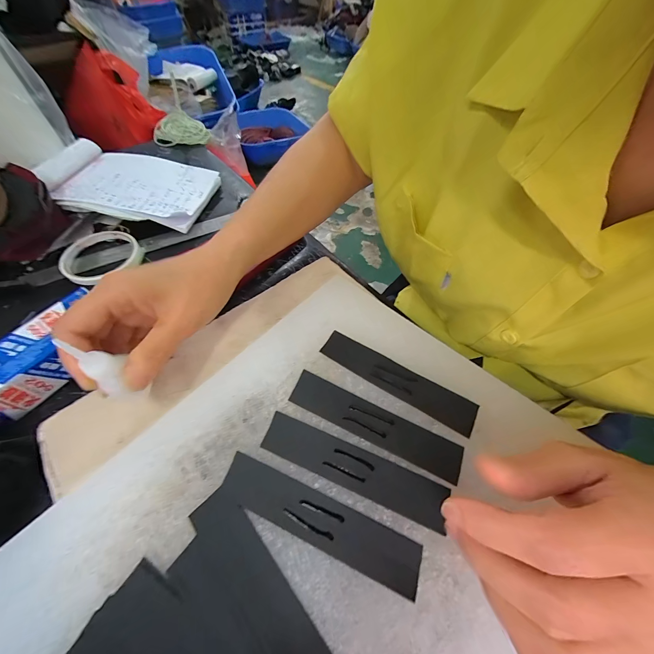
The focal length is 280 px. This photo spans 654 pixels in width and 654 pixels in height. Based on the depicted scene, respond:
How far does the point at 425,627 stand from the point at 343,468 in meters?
0.083

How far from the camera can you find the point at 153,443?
0.193 m

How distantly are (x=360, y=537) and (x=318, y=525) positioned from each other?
0.025 metres

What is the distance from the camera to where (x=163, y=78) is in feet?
5.291

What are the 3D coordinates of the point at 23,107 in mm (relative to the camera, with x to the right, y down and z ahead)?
(-404, -292, 372)

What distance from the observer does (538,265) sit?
0.199 metres

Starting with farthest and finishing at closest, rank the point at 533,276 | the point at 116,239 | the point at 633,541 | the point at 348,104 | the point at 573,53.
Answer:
the point at 116,239, the point at 348,104, the point at 533,276, the point at 573,53, the point at 633,541

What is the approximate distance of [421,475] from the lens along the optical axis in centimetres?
18.2

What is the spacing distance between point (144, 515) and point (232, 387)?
90 millimetres

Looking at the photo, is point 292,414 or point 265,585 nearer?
point 265,585

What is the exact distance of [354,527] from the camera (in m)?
0.166

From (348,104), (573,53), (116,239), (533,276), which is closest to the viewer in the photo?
(573,53)

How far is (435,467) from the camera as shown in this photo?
0.604ft

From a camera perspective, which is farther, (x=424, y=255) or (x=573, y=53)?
(x=424, y=255)

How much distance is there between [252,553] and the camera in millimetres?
161

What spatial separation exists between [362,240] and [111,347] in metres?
1.463

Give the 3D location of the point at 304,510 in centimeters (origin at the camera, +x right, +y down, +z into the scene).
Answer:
(-1.3, 11.2, 17.1)

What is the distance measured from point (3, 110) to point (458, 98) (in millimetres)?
554

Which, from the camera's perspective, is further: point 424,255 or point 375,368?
point 424,255

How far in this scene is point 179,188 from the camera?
416 mm

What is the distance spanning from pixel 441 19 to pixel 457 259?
6.22 inches

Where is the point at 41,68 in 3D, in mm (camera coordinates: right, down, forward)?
(-1104, -1000, 1081)

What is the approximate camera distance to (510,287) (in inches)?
8.58
